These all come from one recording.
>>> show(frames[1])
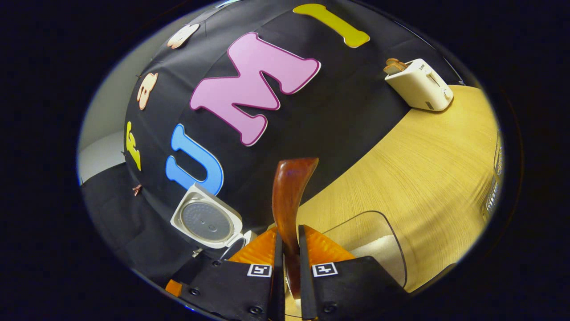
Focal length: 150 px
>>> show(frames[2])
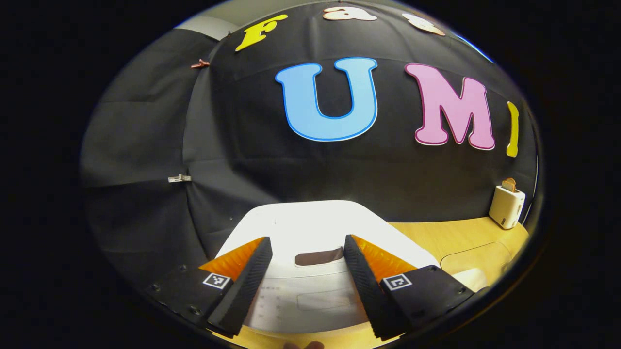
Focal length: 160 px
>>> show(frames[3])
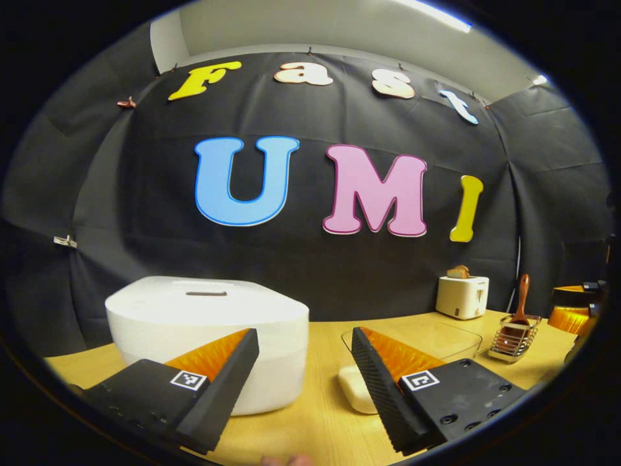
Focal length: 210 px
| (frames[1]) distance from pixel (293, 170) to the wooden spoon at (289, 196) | 20 millimeters. |
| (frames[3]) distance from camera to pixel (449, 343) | 389 millimeters. |
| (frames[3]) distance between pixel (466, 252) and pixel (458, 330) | 362 millimeters. |
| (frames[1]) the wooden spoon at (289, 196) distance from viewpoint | 96 millimeters. |
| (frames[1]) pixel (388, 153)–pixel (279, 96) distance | 397 millimeters. |
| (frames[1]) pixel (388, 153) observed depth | 385 millimeters. |
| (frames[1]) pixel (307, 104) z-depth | 388 millimeters. |
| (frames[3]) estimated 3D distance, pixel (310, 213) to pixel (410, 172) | 367 millimeters. |
